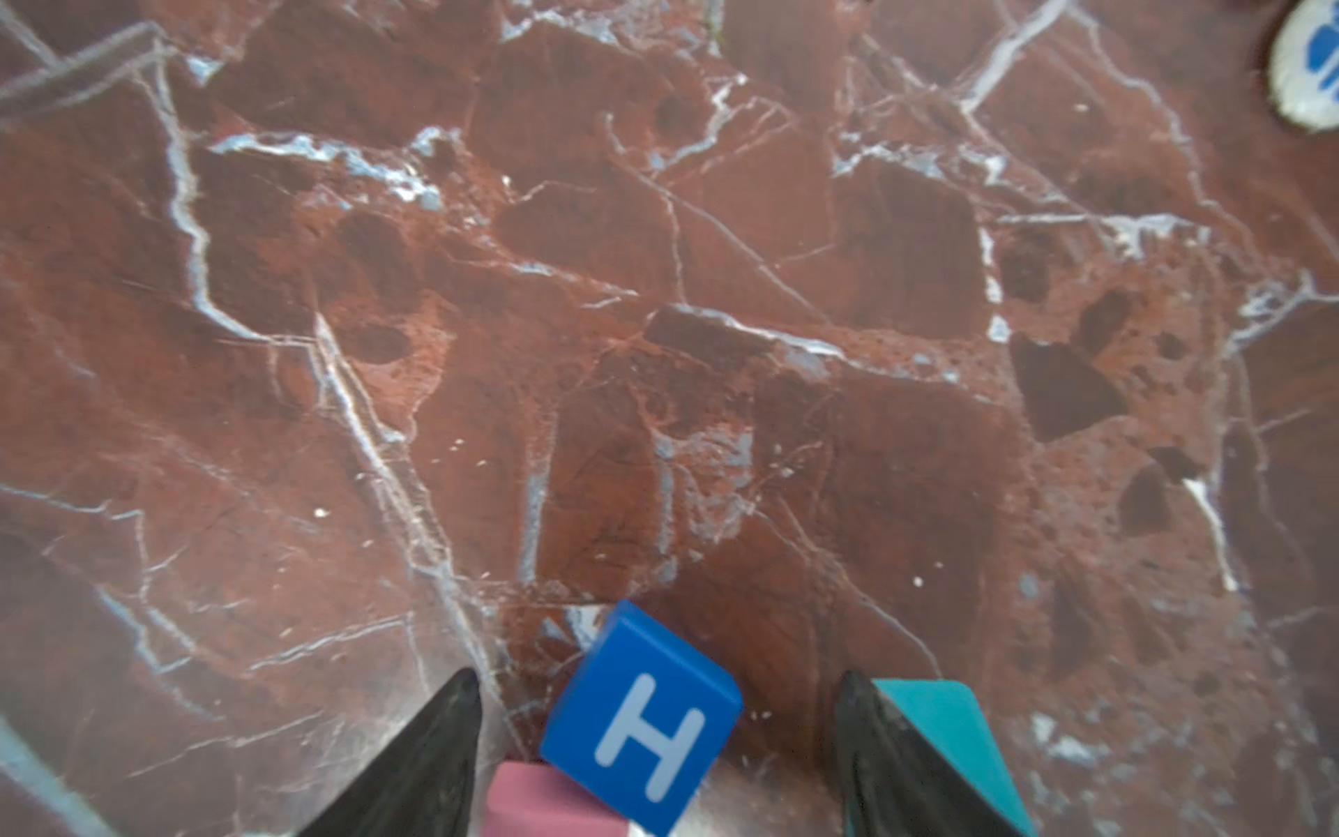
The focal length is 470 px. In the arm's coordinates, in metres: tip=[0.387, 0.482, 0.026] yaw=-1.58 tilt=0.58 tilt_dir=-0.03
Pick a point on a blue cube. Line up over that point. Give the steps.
Blue cube: pixel (648, 707)
Spot straight below the gripper: (647, 692)
Gap right in the picture ~ 0.001 m
Gap up in the picture ~ -0.002 m
Picture right, in the arm's axes = (cos(yaw), sin(yaw)) = (cos(-1.58), sin(-1.58)) = (-0.009, -1.000)
Picture up, in the arm's axes = (-sin(yaw), cos(yaw)) = (1.000, -0.009)
Move = gap right * picture right + gap up * picture up = 0.001 * (-0.009, -1.000) + (-0.002) * (1.000, -0.009) = (-0.002, -0.001) m
Goal = tip + move = (0.387, 0.482) + (-0.002, -0.001) = (0.385, 0.481) m
Distance to move = sqrt((-0.002)**2 + (-0.001)**2) = 0.002 m
Lined up before moving (within 0.02 m)? 0.002 < 0.02, so yes
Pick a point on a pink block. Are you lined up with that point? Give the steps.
Pink block: pixel (537, 803)
Spot straight below the gripper: (647, 692)
Gap right in the picture ~ -0.022 m
Gap up in the picture ~ -0.019 m
Picture right, in the arm's axes = (cos(yaw), sin(yaw)) = (cos(-1.58), sin(-1.58)) = (-0.009, -1.000)
Picture up, in the arm's axes = (-sin(yaw), cos(yaw)) = (1.000, -0.009)
Move = gap right * picture right + gap up * picture up = -0.022 * (-0.009, -1.000) + (-0.019) * (1.000, -0.009) = (-0.019, 0.022) m
Goal = tip + move = (0.387, 0.482) + (-0.019, 0.022) = (0.368, 0.504) m
Distance to move = sqrt((-0.019)**2 + 0.022**2) = 0.029 m
Lined up (within 0.02 m)? 0.029 >= 0.02, so no
